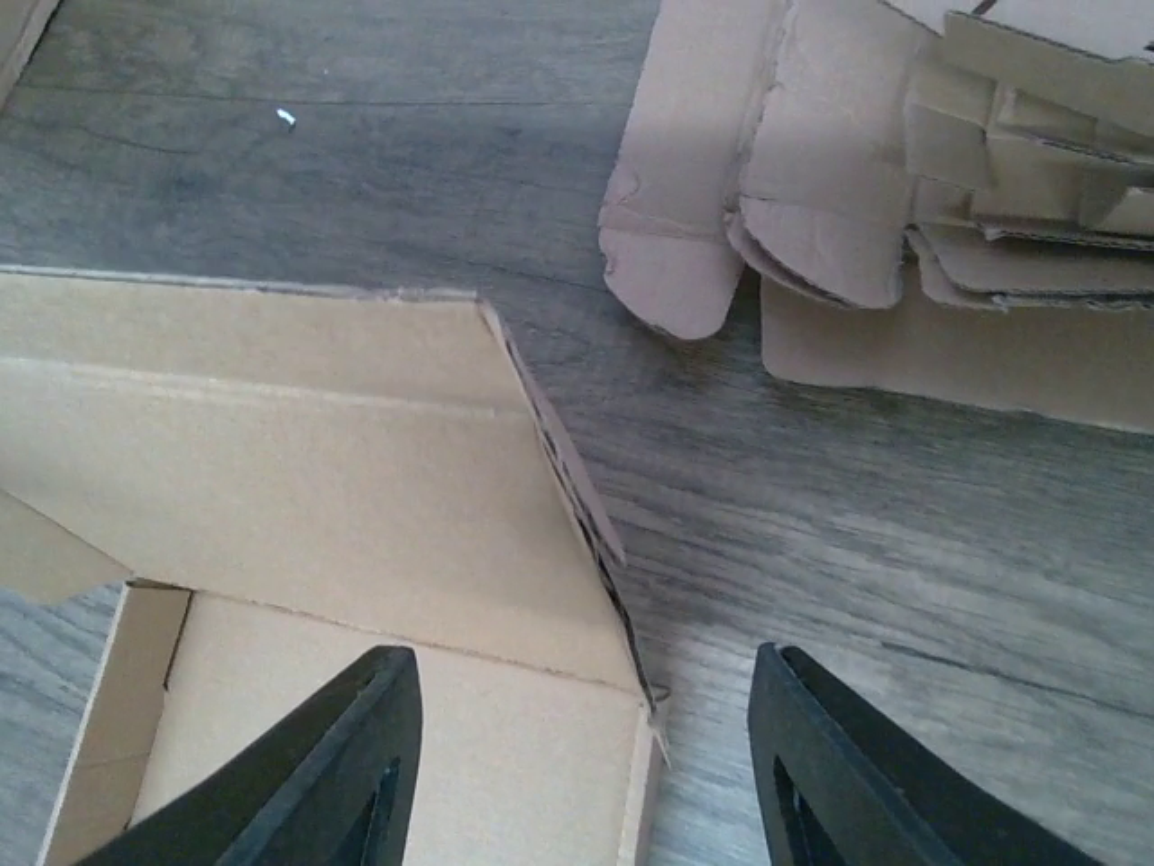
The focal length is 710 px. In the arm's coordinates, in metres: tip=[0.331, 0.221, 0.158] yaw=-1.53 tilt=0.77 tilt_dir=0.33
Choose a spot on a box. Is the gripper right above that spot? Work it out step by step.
Box: at (314, 479)
Going straight down, the gripper lands at: (701, 661)
Error right in the image ≈ -0.068 m
Error up in the image ≈ 0.040 m
Image right, in the arm's axes = (cos(yaw), sin(yaw)) = (cos(-1.53), sin(-1.53)) = (0.041, -0.999)
Image up, in the arm's axes = (-sin(yaw), cos(yaw)) = (0.999, 0.041)
Move = error right · image right + error up · image up = -0.068 · (0.041, -0.999) + 0.040 · (0.999, 0.041) = (0.037, 0.070) m
Target = tip + move = (0.331, 0.221) + (0.037, 0.070) = (0.368, 0.291) m
Distance to move = √(0.037² + 0.070²) = 0.079 m
Lined up (within 0.02 m)? 0.079 ≥ 0.02, so no
